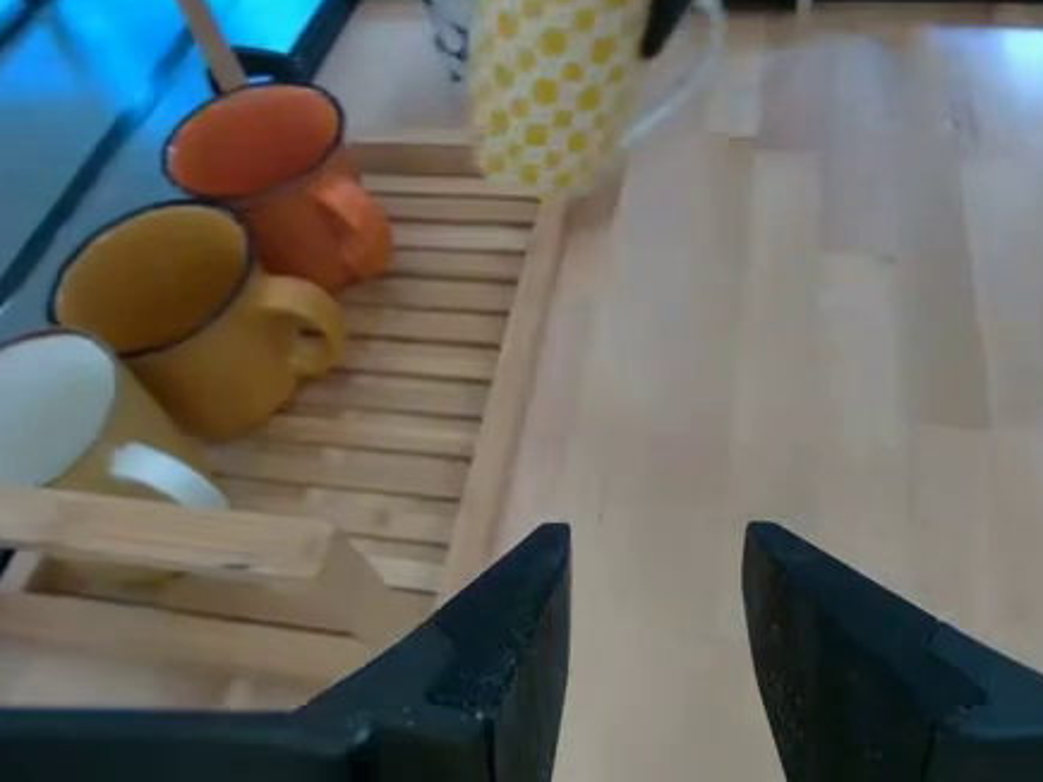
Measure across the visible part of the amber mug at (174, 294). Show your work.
Real size ≈ 13.8 cm
Edges: (99, 231), (292, 393)
Apparent size = √((292 − 99)² + (393 − 231)²) = 252 px
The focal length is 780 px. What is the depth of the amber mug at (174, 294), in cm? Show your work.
Depth = focal length × real size / apparent size = 780 × 13.8 / 252 = 42.7 cm
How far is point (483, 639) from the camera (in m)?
0.07
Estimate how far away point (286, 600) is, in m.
0.41
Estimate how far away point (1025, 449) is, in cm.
42.7
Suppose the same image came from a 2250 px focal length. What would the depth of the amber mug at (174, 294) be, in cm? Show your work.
Depth = focal length × real size / apparent size = 2250 × 13.8 / 252 = 123.2 cm
